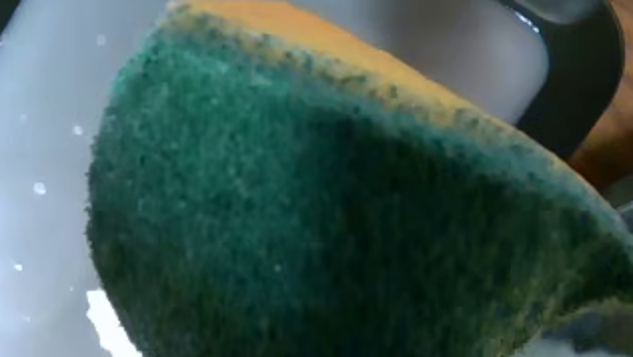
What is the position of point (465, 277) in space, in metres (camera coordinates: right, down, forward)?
(0.015, 0.010, 0.066)

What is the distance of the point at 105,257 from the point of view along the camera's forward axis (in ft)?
0.233

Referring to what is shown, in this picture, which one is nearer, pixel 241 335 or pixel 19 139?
pixel 241 335

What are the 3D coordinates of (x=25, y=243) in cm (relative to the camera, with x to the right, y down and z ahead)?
(-11.1, 2.5, 24.1)

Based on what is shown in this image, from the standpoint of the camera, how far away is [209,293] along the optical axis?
0.214ft

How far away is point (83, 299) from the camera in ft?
0.803

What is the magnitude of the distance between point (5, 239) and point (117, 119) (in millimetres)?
197

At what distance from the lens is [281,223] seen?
0.063 meters

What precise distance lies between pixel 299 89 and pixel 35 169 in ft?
0.657

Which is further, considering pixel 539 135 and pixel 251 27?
pixel 539 135

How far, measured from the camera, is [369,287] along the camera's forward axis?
0.208ft

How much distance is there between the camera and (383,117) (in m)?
0.065

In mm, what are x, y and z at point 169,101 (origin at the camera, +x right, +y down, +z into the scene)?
(-15, -8, 68)

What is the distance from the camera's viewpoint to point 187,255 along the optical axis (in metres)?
0.066

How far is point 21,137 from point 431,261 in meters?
0.210

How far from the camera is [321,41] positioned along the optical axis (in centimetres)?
7.7

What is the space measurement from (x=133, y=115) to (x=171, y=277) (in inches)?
0.70

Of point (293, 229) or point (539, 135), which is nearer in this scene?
point (293, 229)

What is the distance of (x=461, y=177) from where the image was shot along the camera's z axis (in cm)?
6.6
